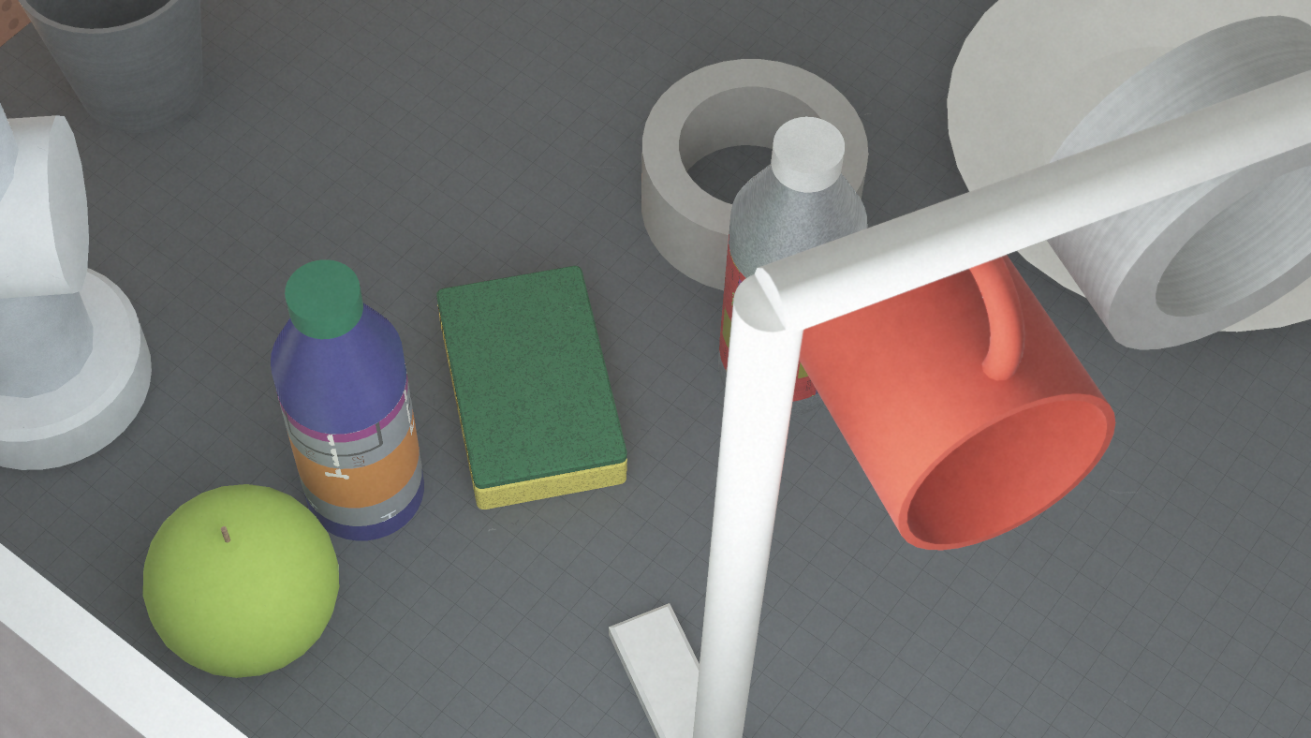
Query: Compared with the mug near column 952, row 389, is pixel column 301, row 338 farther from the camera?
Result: Yes
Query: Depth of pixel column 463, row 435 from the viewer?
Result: Depth: 96.9 centimeters.
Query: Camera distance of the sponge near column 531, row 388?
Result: Roughly 95.7 centimeters from the viewpoint.
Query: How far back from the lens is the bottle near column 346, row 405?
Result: About 84.3 centimeters.
